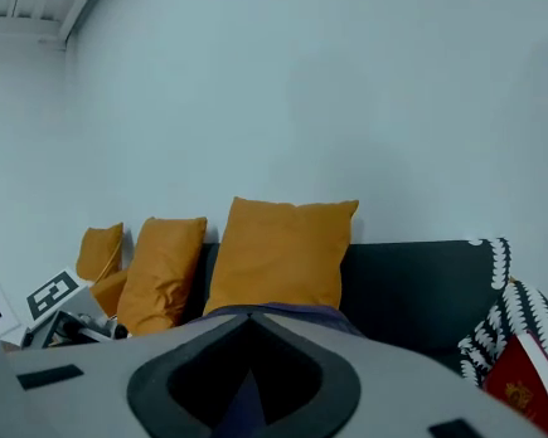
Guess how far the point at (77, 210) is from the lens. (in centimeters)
about 113.0 cm
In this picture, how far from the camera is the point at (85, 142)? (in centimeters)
about 99.3 cm
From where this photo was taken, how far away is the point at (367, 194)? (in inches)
about 20.0 in
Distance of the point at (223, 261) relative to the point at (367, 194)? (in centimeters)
about 44.1 cm
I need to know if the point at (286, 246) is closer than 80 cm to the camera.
yes
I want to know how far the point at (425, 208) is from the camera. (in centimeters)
about 45.6 cm
